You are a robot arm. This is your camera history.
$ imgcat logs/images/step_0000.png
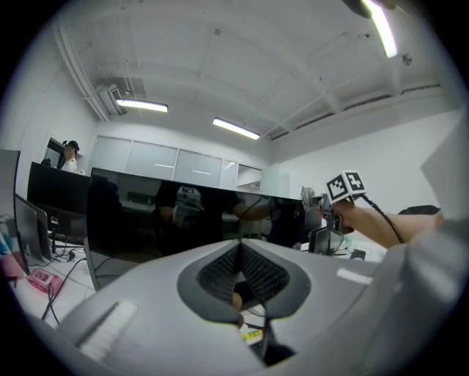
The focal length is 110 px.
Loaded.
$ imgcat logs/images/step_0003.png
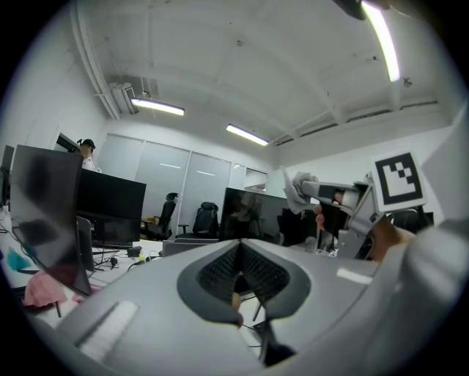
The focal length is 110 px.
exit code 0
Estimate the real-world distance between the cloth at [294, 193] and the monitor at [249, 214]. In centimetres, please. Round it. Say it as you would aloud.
Sixteen centimetres
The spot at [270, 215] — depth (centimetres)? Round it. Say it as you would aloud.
Thirty-six centimetres
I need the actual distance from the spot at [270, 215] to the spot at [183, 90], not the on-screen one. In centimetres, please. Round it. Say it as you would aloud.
Three hundred thirty-six centimetres
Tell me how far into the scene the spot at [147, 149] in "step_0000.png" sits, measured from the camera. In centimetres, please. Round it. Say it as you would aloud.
Two hundred fourteen centimetres
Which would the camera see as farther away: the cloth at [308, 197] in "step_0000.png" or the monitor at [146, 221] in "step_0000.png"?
The cloth
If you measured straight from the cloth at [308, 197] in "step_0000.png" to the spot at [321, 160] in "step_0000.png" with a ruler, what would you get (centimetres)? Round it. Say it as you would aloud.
Two hundred fifty-nine centimetres
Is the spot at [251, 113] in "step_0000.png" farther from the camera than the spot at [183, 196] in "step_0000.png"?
Yes
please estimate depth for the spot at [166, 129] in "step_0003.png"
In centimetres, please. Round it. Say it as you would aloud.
Two hundred thirty-eight centimetres
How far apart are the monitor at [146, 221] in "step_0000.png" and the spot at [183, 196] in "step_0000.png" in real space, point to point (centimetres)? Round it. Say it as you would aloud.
Nine centimetres
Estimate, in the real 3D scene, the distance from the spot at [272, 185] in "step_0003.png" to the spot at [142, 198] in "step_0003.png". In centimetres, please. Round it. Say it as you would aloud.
Three hundred thirty-seven centimetres
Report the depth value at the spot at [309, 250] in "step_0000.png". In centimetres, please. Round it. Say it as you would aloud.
Seventy centimetres
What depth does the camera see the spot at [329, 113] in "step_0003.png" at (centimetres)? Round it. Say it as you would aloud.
Two hundred five centimetres
